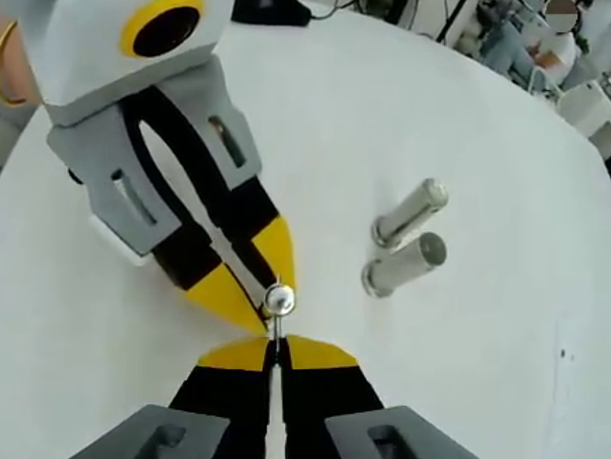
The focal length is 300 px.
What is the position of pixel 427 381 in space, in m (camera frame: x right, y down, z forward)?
(0.091, 0.110, 0.183)

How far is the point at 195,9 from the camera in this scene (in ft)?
0.210

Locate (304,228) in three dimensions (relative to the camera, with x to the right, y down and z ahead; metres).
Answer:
(-0.001, -0.001, 0.206)

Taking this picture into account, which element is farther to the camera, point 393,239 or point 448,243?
point 448,243

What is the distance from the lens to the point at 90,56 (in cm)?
5.5

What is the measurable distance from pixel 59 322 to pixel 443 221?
30.2cm

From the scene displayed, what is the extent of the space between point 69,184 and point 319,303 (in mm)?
202

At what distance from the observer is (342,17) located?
1.156 ft

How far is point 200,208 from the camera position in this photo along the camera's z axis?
0.192m

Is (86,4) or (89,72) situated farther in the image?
(89,72)

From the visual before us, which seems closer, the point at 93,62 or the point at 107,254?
the point at 93,62

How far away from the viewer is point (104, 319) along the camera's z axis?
14.7cm

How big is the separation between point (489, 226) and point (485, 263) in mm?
42

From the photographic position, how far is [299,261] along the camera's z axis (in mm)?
195

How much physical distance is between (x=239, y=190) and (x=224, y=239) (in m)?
0.067

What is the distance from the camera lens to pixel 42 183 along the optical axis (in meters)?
0.163

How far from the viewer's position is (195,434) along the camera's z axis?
0.162 feet
